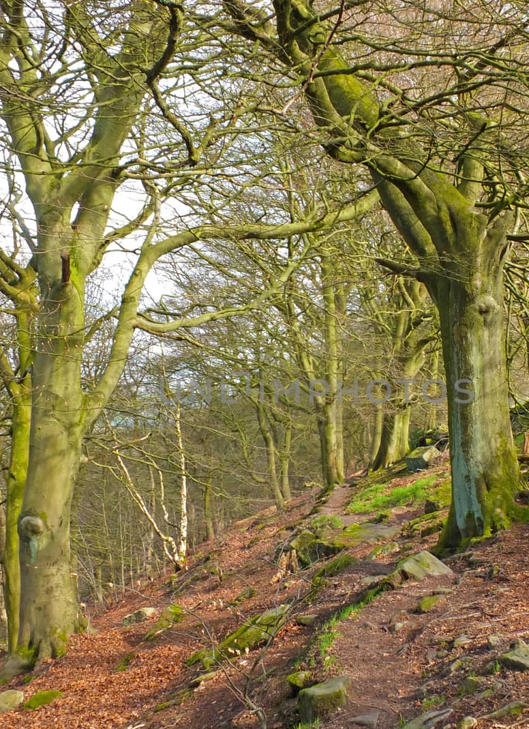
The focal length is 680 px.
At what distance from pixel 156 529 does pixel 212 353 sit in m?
3.99

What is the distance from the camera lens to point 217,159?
275 inches

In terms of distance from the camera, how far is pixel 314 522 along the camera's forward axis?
11.7 metres

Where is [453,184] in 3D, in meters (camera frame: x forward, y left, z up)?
(7.76, -2.17, 2.06)

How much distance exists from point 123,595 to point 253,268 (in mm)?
13055

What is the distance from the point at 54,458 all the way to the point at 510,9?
7.44 meters

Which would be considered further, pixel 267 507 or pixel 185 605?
pixel 267 507

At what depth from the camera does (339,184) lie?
9492mm

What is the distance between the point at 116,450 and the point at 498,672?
27.4ft

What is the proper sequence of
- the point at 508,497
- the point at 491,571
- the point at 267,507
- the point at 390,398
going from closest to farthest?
the point at 491,571 < the point at 508,497 < the point at 390,398 < the point at 267,507

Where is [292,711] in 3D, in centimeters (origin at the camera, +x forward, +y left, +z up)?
(462, -19, -239)

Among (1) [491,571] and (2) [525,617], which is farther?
(1) [491,571]

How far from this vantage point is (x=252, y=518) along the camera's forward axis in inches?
817

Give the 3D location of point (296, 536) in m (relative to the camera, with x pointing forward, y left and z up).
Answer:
(10.95, -0.52, -2.78)

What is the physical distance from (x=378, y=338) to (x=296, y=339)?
4.67 meters

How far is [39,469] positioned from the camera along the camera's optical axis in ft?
30.3

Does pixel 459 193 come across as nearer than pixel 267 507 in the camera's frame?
Yes

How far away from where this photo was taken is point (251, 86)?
8251 millimetres

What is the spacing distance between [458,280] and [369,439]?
20.1m

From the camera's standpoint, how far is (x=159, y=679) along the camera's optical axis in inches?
294

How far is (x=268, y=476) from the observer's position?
23371 mm

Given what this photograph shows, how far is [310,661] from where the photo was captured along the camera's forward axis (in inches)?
201

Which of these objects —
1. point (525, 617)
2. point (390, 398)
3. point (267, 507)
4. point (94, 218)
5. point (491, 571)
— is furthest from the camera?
point (267, 507)
